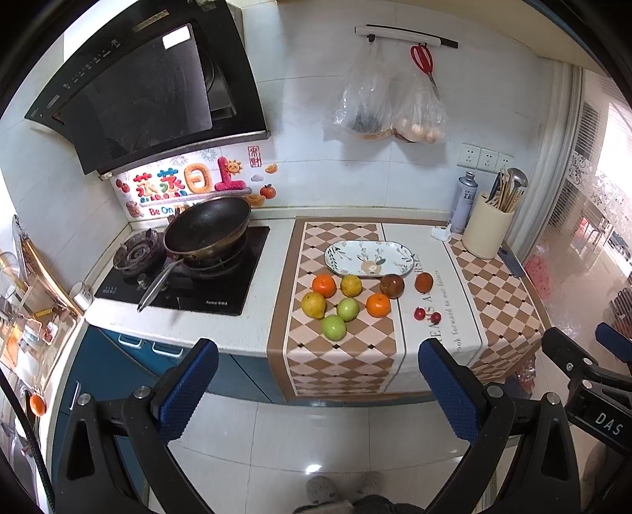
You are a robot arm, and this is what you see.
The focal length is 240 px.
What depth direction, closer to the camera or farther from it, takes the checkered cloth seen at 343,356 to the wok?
farther
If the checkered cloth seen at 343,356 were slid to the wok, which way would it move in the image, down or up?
up
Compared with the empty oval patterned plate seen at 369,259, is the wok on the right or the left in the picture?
left
